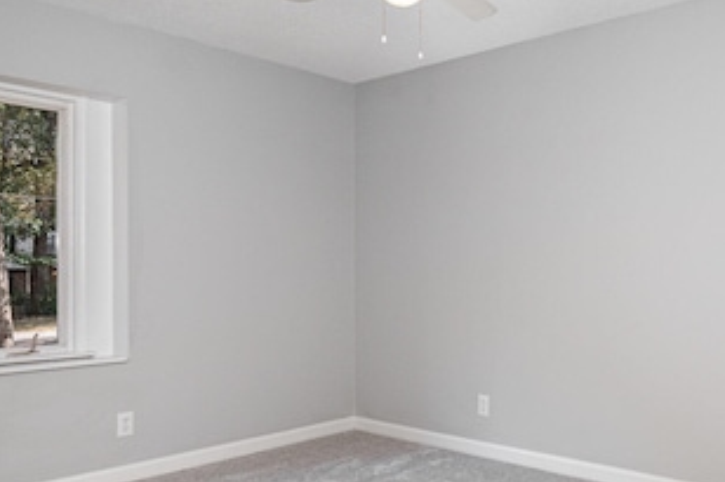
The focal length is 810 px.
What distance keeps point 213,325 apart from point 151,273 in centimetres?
47

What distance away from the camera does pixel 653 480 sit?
12.4ft

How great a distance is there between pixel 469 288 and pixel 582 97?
4.27 ft

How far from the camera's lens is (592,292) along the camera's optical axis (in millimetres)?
4124

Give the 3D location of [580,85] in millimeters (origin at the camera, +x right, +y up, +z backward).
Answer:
(1149, 820, -4198)

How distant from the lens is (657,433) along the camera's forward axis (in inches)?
149

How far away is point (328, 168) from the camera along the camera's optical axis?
5.43 meters

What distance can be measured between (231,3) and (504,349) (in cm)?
229

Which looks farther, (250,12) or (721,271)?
(250,12)

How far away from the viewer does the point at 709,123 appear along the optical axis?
11.9 ft

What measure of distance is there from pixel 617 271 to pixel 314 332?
2111 millimetres

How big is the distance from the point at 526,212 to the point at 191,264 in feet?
6.19

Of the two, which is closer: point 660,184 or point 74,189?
point 660,184

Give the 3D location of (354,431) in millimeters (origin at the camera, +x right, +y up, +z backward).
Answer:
(-39, -1256, -5394)

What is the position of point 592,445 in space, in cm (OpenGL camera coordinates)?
(119, -107, -407)

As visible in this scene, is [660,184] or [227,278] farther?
[227,278]

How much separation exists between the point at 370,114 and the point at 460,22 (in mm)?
1357

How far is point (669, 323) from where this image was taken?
12.3 ft

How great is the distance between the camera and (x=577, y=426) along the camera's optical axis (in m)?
4.15

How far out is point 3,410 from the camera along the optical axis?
412cm

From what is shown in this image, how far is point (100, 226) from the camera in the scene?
15.0 feet
